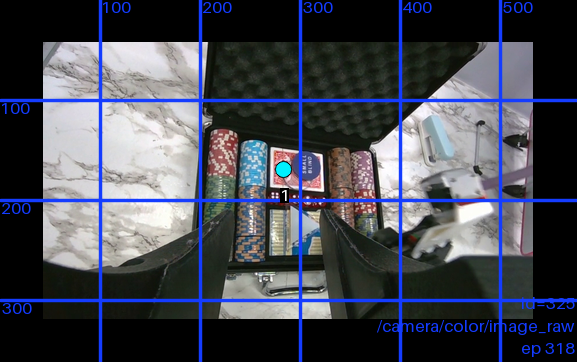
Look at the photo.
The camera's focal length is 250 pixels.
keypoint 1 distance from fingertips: 24.1cm
